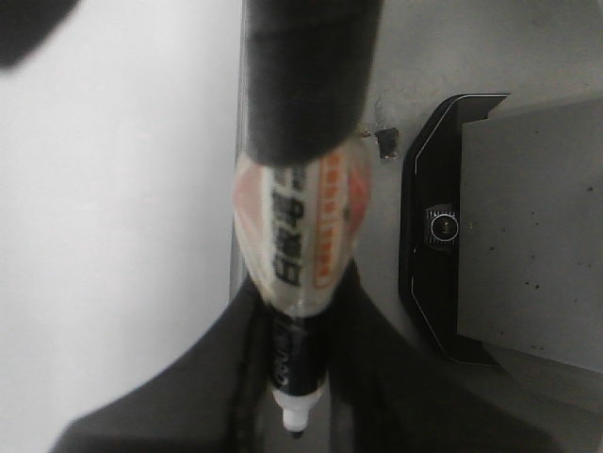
Check whether the spot at pixel x=329, y=47 lies at a greater depth than the spot at pixel x=526, y=153. Yes or no?
No
Please tell me the depth of the spot at pixel x=564, y=259 as seen from the camera. Report lengths in centimetres. No need to be exact. Use a full sentence.
The spot at pixel x=564, y=259 lies at roughly 55 cm from the camera.
What's the distance to the spot at pixel x=361, y=181 from the camera position? Report lengths in centimetres. No need to be exact. Use a full sentence.
Relative to the camera, the spot at pixel x=361, y=181 sits at a depth of 9 cm.
depth of the spot at pixel x=15, y=384
Report lengths in centimetres. No need to be exact. Use a full sentence.
The camera is separated from the spot at pixel x=15, y=384 by 26 cm.
